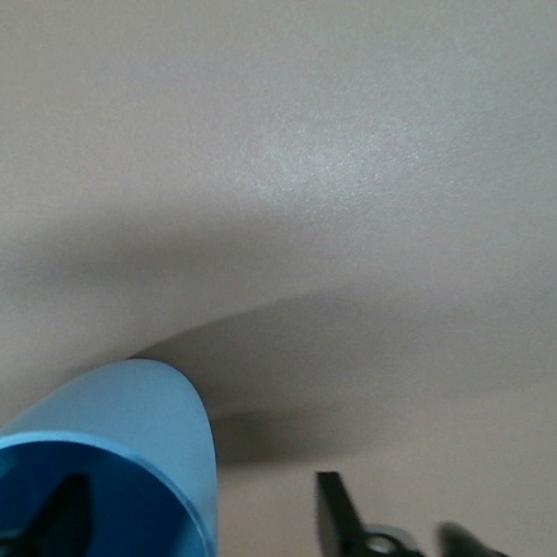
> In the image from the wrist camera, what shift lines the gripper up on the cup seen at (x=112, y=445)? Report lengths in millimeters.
21 left, then 29 up
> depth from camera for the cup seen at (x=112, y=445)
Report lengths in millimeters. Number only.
125
